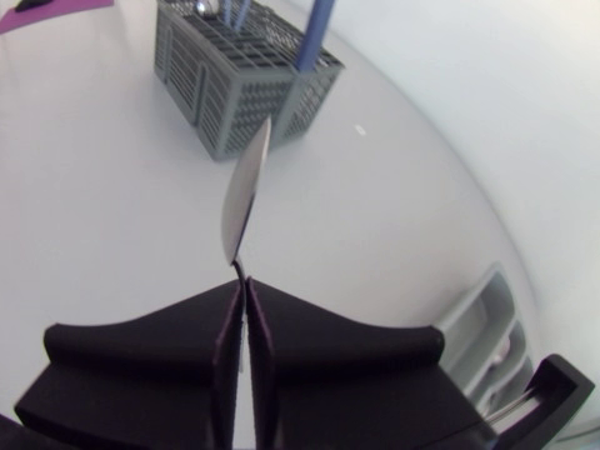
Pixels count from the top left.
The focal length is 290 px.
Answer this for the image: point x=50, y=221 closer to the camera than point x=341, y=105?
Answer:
Yes
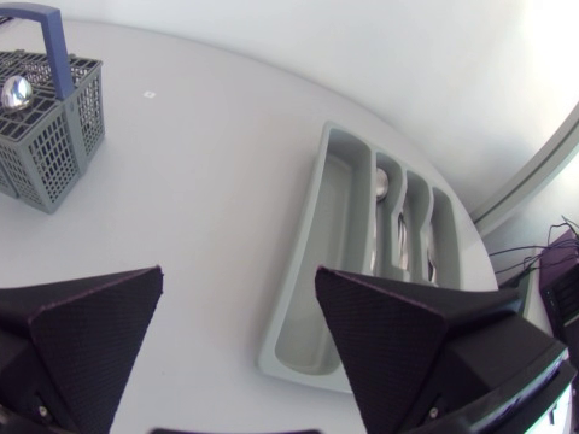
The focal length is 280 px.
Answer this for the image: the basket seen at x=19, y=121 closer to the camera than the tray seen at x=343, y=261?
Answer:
Yes
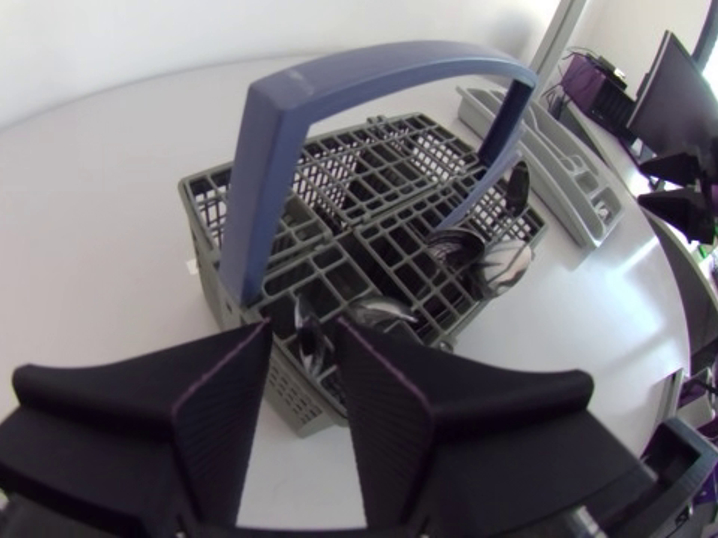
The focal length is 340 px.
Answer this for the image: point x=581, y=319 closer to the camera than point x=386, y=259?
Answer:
No
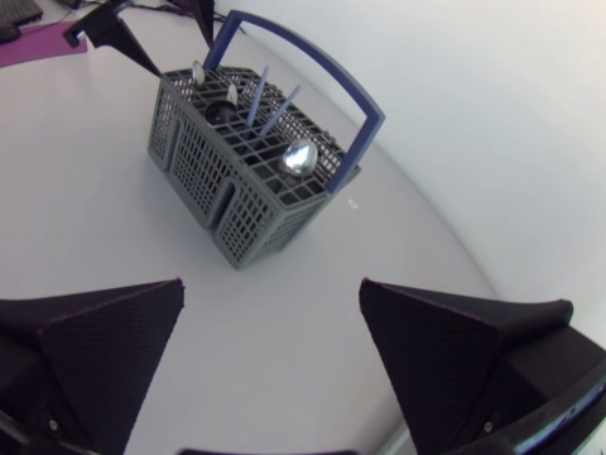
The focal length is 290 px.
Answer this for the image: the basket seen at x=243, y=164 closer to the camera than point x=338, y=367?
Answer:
Yes
